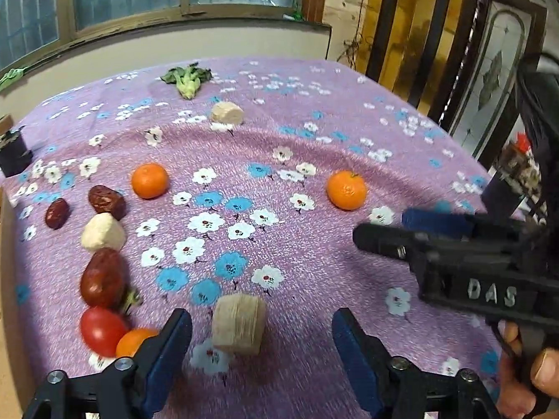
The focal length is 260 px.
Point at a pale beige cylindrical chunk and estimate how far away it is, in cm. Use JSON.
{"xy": [238, 324], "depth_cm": 12.8}
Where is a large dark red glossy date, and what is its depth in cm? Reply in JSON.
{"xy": [102, 278], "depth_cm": 13.5}
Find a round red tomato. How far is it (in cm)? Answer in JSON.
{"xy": [102, 336], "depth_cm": 11.3}
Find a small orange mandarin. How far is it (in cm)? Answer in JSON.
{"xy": [133, 341], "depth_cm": 11.1}
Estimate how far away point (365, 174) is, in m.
0.23
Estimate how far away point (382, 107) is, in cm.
40.8
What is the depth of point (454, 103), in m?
1.55
